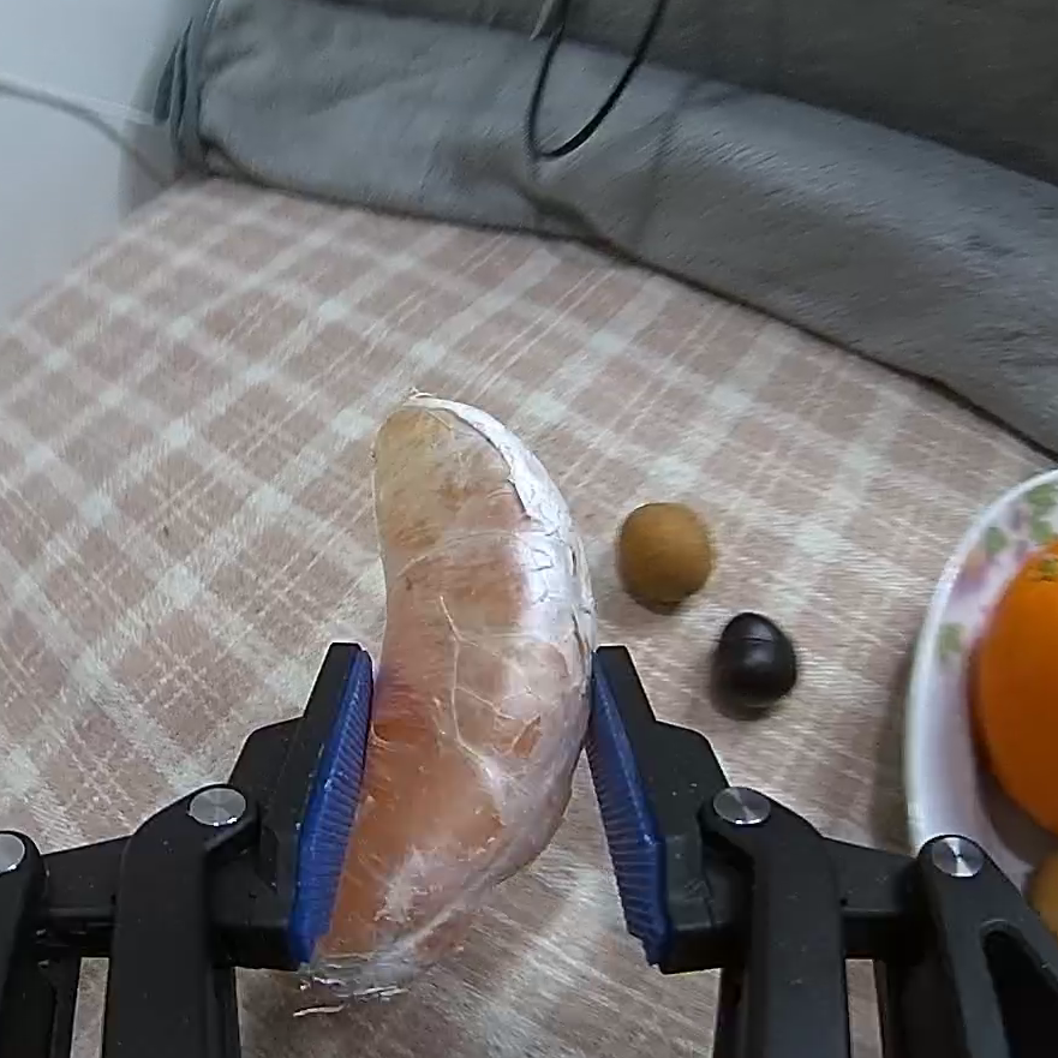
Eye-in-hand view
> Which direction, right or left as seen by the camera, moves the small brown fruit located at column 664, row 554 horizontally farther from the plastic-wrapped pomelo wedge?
right
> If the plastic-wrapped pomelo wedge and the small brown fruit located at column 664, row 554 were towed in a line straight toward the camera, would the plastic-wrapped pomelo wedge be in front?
yes
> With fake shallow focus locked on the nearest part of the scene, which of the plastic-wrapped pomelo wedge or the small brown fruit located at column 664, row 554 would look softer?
the small brown fruit
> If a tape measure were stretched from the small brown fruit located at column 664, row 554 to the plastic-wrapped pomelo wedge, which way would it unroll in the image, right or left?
left
